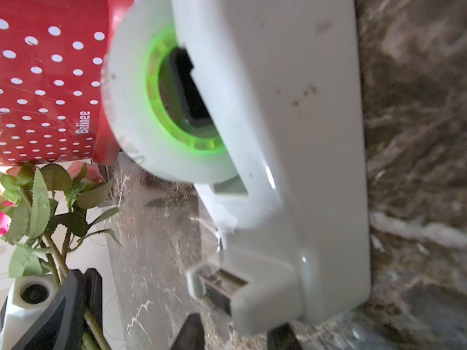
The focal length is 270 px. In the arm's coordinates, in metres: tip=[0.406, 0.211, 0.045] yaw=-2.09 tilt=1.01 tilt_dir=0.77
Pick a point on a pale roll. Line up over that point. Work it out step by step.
Pale roll: pixel (141, 111)
Spot straight below the gripper: (301, 293)
Offset right in the image: about -0.007 m
Offset up in the image: about 0.069 m
Image right, in the arm's axes = (cos(yaw), sin(yaw)) = (cos(-2.09), sin(-2.09)) = (-0.496, -0.868)
Image up, in the arm's axes = (-sin(yaw), cos(yaw)) = (0.868, -0.496)
Move = offset right * image right + offset up * image up = -0.007 * (-0.496, -0.868) + 0.069 * (0.868, -0.496) = (0.063, -0.028) m
Target = tip + move = (0.406, 0.211) + (0.063, -0.028) = (0.469, 0.183) m
Length of the move = sqrt(0.063^2 + (-0.028)^2) = 0.069 m
Lined up to begin with (within 0.02 m)? 0.069 >= 0.02, so no
